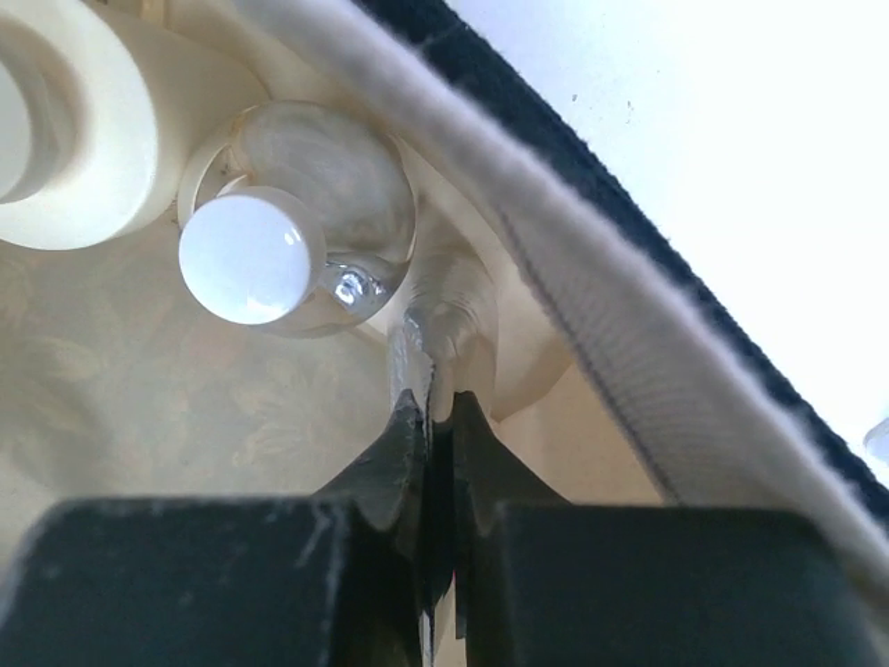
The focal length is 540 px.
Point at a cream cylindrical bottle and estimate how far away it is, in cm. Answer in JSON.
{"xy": [113, 96], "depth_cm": 13.6}
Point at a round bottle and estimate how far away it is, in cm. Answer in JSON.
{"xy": [297, 216], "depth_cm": 12.0}
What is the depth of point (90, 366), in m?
0.228
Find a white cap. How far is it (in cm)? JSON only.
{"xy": [252, 246], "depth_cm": 11.9}
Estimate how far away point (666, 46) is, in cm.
25.3
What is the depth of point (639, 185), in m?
0.275
